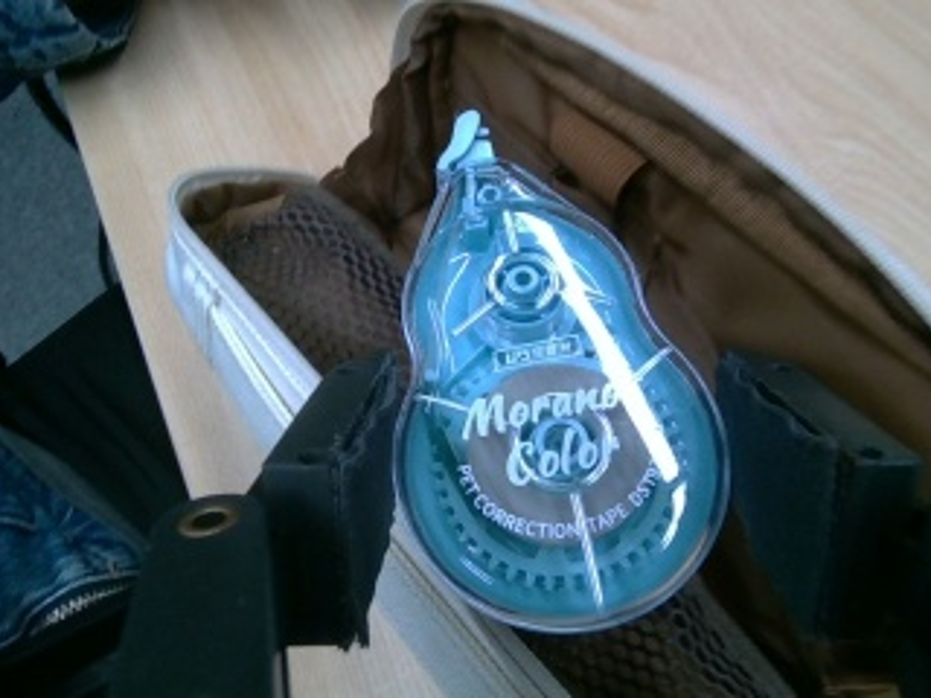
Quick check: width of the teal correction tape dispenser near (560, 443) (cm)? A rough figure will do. about 4 cm
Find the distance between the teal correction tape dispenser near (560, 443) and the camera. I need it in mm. about 80 mm
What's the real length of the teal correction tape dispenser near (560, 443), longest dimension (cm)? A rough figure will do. about 6 cm
